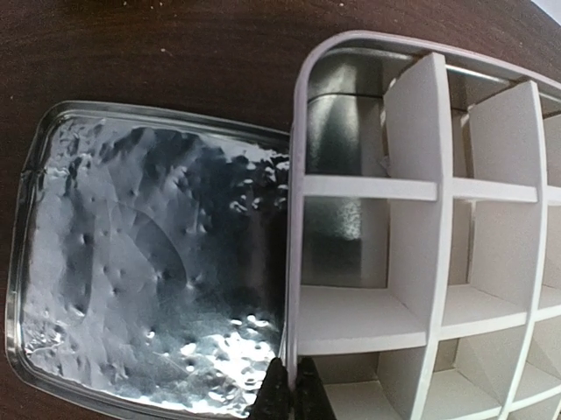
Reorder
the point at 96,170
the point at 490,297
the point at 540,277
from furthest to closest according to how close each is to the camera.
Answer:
the point at 96,170, the point at 490,297, the point at 540,277

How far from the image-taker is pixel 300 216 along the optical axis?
77mm

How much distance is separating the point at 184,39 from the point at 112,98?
64 millimetres

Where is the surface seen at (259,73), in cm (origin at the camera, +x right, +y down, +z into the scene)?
(-1.9, -9.5, 17.7)

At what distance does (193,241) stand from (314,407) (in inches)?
4.75

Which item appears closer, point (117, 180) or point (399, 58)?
point (399, 58)

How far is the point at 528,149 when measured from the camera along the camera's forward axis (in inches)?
3.35

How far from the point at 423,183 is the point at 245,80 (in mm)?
141

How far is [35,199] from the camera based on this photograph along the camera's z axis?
144 millimetres

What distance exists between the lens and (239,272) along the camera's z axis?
165 millimetres

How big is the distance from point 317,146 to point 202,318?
11.4cm

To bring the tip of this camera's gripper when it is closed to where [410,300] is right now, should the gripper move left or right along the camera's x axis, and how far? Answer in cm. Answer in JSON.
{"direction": "right", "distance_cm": 4.4}

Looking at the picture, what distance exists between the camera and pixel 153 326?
15.3 centimetres

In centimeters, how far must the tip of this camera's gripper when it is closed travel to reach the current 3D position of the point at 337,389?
4.8

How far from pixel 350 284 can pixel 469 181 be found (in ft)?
0.239

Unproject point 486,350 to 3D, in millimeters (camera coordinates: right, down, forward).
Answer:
(90, 60, 104)

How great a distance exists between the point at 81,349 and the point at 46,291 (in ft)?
0.142

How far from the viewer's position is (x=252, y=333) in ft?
0.536

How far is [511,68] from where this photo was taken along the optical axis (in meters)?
0.077

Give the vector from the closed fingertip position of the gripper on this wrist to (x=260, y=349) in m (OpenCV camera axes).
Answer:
(-0.017, 0.025, 0.070)

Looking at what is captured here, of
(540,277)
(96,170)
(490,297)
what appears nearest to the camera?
(540,277)

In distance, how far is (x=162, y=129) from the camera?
16.3cm

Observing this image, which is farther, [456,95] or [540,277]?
[456,95]

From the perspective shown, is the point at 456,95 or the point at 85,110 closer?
the point at 456,95

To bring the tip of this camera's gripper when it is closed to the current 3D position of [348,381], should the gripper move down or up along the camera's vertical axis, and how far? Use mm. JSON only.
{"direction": "down", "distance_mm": 27}

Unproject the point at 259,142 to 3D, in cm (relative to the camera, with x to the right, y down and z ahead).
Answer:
(-1.7, -4.6, 17.3)

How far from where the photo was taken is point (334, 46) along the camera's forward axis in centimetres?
7.7
